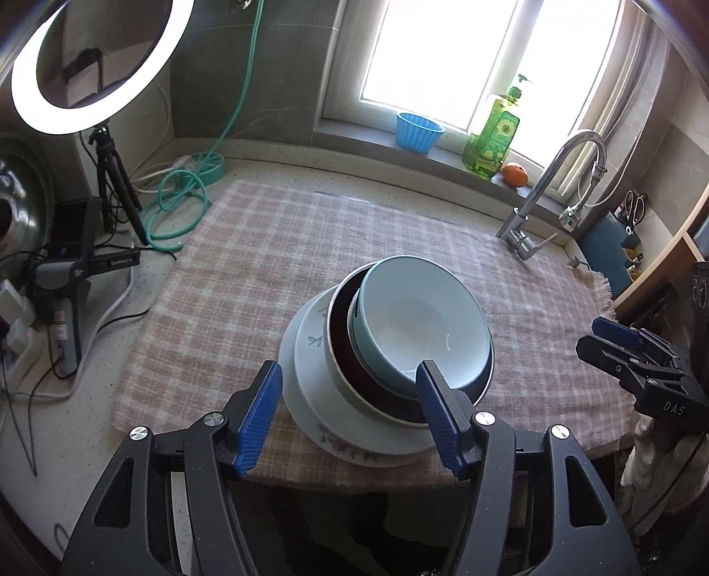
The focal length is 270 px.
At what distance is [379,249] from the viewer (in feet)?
1.302

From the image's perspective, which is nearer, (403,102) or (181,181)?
(181,181)

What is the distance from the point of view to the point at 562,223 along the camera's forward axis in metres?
0.495

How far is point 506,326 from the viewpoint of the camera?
0.364 metres

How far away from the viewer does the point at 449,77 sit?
0.479 m

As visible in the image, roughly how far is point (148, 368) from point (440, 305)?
11.91 inches

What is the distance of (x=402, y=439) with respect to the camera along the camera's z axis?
0.620 ft

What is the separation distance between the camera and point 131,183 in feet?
1.086

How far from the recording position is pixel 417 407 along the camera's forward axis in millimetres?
163

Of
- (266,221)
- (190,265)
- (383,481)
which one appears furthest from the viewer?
(266,221)

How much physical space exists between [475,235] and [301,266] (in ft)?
1.137

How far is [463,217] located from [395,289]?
1.520ft

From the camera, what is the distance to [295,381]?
0.231 metres

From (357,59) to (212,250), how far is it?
1.736ft

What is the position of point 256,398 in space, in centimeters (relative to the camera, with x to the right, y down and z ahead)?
(-3.3, 3.8, 8.8)

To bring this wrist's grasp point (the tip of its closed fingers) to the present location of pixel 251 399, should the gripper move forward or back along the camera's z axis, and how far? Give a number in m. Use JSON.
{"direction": "back", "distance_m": 0.045}

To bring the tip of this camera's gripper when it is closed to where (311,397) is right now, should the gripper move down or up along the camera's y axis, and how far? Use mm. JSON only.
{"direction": "down", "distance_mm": 47}

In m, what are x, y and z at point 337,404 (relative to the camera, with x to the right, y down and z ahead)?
(-0.009, 0.085, 0.196)

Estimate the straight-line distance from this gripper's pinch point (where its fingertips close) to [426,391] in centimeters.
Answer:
4.3

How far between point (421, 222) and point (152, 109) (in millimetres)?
617

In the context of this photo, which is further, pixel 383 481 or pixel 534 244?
pixel 534 244

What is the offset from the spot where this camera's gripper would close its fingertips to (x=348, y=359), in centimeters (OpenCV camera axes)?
(0.0, 0.8, 4.5)

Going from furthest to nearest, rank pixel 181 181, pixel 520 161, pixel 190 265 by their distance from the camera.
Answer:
pixel 520 161 → pixel 181 181 → pixel 190 265

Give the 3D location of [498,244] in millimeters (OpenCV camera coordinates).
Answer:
(301, -98, 487)

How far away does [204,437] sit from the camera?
6.4cm

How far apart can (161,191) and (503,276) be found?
602 millimetres

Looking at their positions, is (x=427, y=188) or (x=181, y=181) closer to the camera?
(x=181, y=181)
